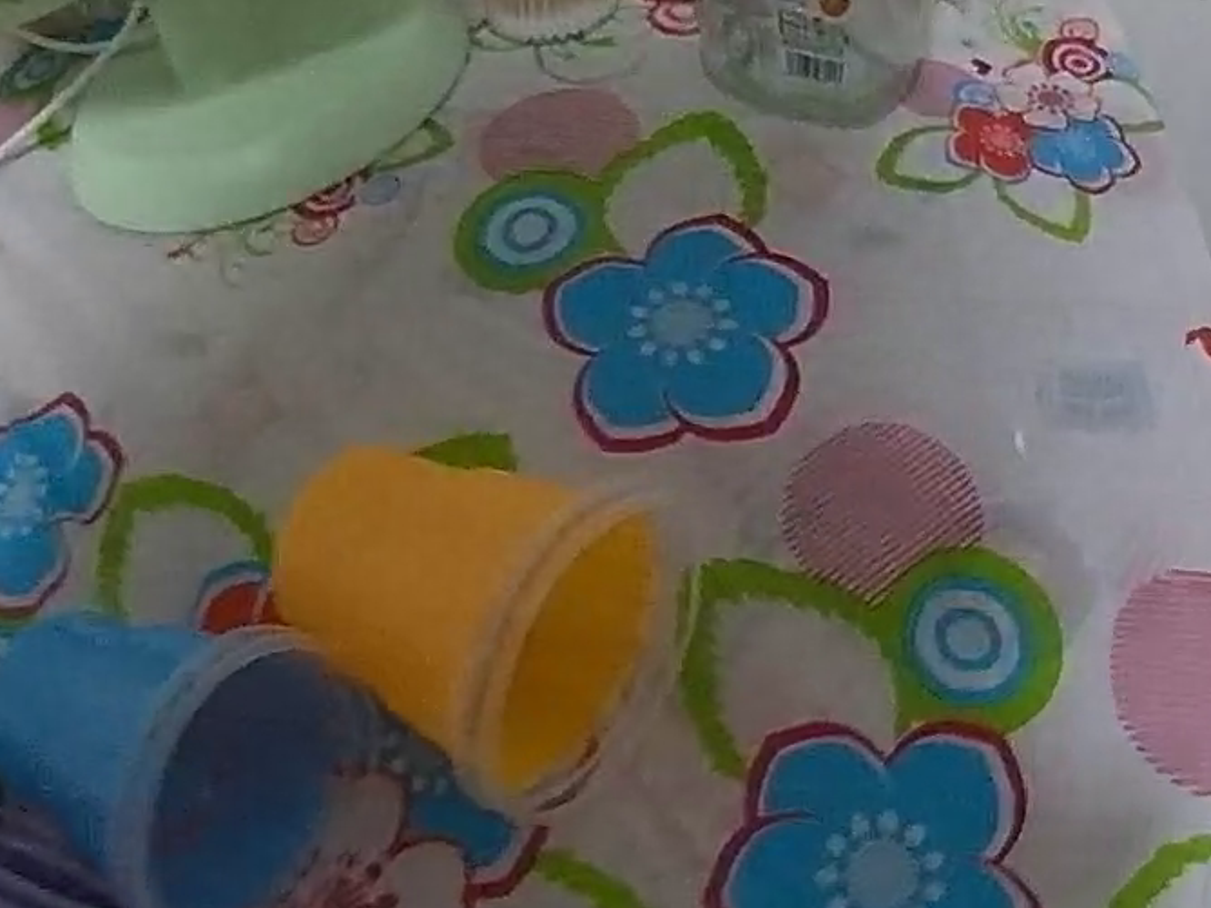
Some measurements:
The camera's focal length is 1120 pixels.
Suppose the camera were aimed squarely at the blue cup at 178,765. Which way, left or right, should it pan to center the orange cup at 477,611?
right
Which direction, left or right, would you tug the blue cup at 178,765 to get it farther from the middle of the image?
left
